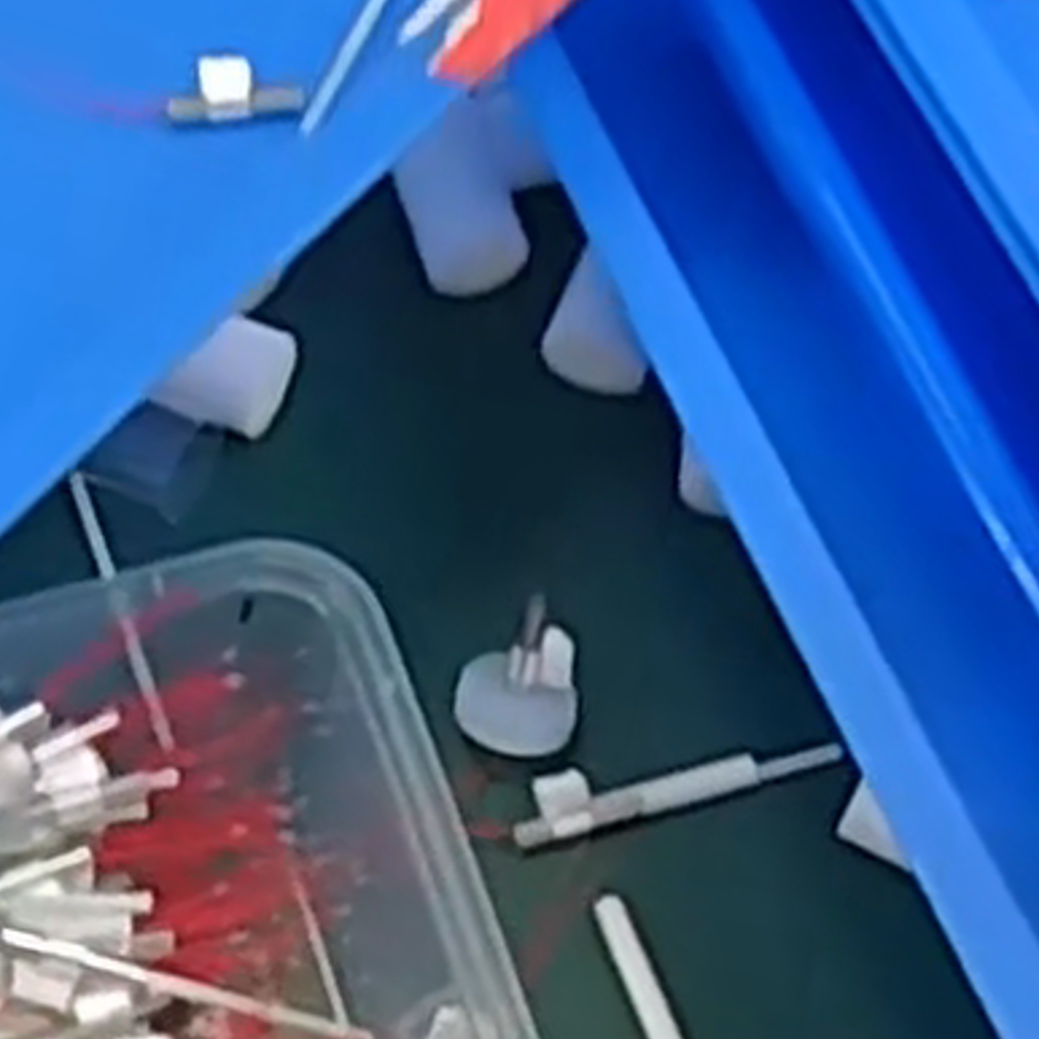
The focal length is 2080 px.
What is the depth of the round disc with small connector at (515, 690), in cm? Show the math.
Endpoints: (541, 595), (540, 766)
Real span ≈ 3.0 cm
Apparent span = √((541 - 540)² + (766 - 595)²) = 171 px
Depth = focal length · real span / apparent span = 2080 · 3.0 / 171 = 36.5 cm
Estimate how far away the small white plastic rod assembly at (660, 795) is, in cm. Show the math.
Endpoints: (508, 828), (843, 759)
Real span ≈ 6.0 cm
Apparent span = √((843 - 508)² + (828 - 759)²) = 342 px
Depth = focal length · real span / apparent span = 2080 · 6.0 / 342 = 36.5 cm
